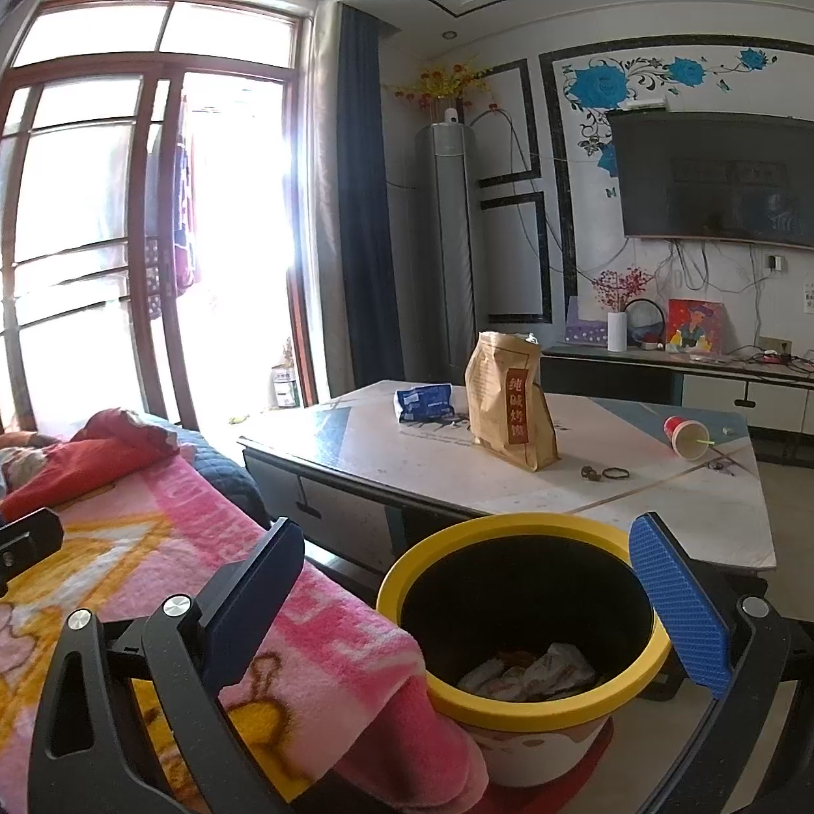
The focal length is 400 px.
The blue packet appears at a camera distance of one hundred ten centimetres.
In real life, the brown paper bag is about twenty-six centimetres long.
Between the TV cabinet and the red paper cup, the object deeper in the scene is the TV cabinet.
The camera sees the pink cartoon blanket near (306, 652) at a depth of twenty-one centimetres.
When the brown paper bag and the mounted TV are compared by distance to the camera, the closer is the brown paper bag.
